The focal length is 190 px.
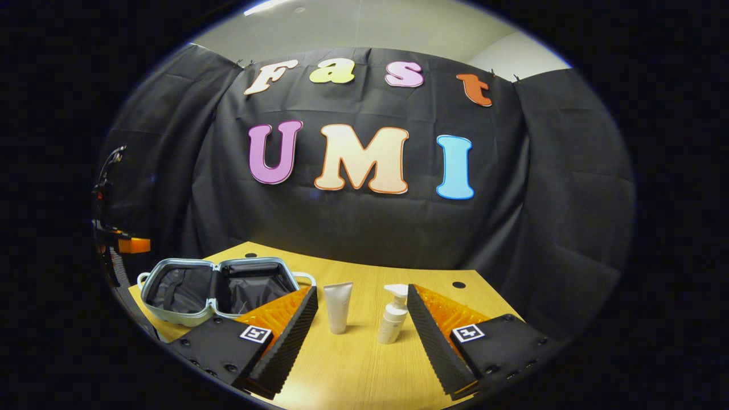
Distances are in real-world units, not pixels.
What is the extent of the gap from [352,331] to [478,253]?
2.188 feet

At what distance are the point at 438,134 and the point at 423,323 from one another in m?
0.828

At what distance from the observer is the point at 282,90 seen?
28.24 inches

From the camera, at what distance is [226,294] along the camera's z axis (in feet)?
1.115

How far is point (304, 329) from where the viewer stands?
0.313 ft

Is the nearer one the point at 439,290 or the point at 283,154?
the point at 439,290

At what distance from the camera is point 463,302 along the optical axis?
45.4 cm

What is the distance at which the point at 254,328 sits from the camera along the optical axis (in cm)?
6.4

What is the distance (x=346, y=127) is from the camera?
2.348ft

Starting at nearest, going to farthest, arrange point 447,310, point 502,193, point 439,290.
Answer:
point 447,310 < point 439,290 < point 502,193

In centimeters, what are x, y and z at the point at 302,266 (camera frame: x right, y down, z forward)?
(-24.4, 25.3, 66.6)

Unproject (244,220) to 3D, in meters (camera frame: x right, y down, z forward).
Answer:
(-0.598, 0.056, 0.773)

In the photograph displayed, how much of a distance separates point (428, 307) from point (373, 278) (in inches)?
22.32

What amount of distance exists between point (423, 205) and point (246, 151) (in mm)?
870

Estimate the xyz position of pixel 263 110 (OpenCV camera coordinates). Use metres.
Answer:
(-0.525, -0.600, 0.712)

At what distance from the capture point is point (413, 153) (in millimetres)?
705

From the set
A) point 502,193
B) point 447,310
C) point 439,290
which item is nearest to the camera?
point 447,310

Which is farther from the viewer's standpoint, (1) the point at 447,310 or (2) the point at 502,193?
(2) the point at 502,193

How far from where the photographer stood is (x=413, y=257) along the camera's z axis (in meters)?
0.712

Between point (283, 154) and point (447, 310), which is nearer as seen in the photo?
point (447, 310)

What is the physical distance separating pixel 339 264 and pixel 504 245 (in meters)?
0.788

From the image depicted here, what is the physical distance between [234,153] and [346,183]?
63.8cm

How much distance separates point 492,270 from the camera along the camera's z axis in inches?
27.16
